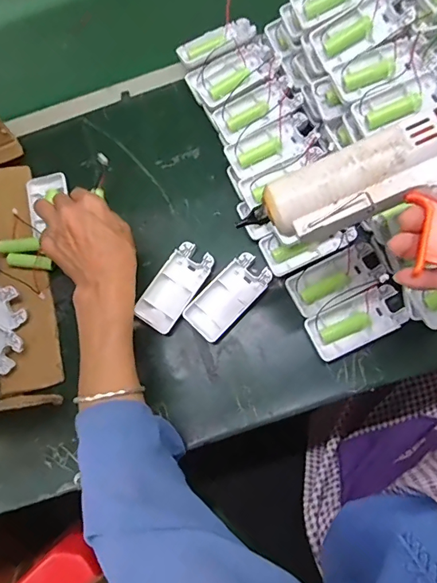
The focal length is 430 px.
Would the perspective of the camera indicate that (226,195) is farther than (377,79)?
Yes

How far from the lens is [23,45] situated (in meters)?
0.621

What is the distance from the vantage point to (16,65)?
0.633m

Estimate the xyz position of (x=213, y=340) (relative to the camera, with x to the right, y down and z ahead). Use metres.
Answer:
(-0.006, 0.050, 0.434)

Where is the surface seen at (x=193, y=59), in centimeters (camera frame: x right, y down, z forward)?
(-3.0, -27.8, 51.5)

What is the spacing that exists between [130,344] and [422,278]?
0.781 feet

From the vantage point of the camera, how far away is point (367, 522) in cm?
34.1

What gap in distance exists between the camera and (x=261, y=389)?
1.393 feet

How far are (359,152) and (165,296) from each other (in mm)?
247

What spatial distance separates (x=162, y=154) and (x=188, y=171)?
0.041 metres

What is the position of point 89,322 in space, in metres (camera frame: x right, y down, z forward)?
(-0.113, 0.027, 0.375)

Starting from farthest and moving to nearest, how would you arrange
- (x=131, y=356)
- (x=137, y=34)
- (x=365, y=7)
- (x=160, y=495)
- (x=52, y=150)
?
(x=137, y=34) → (x=52, y=150) → (x=365, y=7) → (x=131, y=356) → (x=160, y=495)

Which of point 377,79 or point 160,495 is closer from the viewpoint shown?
point 160,495

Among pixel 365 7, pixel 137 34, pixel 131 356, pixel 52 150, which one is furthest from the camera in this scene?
pixel 137 34

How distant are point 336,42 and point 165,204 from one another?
0.786ft

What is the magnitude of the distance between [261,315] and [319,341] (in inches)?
2.45

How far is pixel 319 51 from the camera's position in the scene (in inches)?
17.02

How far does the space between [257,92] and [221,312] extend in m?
0.246

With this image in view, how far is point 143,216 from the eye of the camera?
48.7 centimetres

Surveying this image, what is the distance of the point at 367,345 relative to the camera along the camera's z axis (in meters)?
0.418

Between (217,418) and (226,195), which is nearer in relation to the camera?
(217,418)

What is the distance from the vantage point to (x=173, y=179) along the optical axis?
492mm

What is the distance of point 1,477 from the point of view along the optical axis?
429mm
